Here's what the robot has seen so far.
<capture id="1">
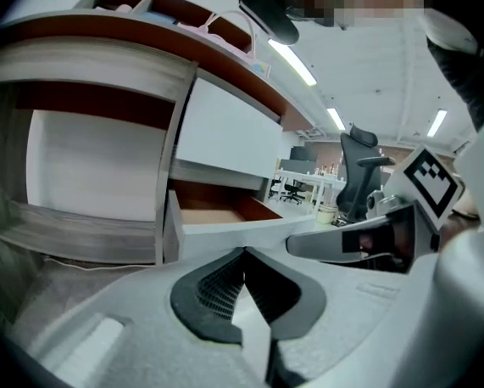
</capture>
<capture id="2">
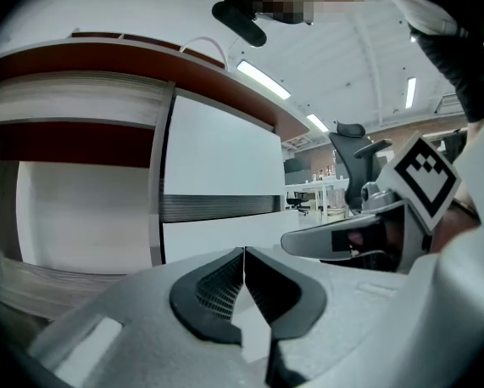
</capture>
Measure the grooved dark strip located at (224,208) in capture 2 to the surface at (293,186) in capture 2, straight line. 94.2 inches.
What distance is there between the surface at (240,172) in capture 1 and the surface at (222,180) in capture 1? 1.5 inches.
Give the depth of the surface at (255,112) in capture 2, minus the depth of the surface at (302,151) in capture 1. -84.3 inches.
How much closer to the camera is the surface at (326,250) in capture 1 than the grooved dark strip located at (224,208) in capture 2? 3.1 inches.
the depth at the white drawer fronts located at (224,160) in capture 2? 6.3 inches.
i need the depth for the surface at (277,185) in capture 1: 137.0 inches.
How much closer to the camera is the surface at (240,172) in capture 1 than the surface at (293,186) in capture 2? 82.5 inches.
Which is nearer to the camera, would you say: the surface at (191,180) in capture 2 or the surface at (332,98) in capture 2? The surface at (191,180) in capture 2.
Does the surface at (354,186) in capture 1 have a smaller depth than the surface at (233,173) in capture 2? No.
